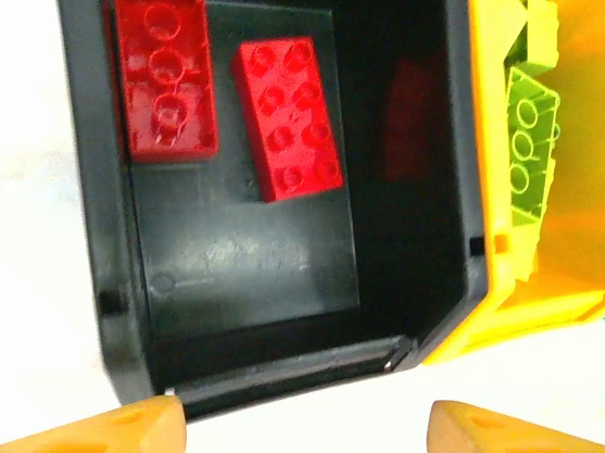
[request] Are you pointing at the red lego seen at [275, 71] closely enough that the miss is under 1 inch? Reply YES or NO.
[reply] NO
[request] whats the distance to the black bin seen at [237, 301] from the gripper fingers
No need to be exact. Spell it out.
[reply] four inches
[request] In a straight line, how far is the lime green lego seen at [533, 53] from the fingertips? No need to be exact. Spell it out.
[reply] eight inches
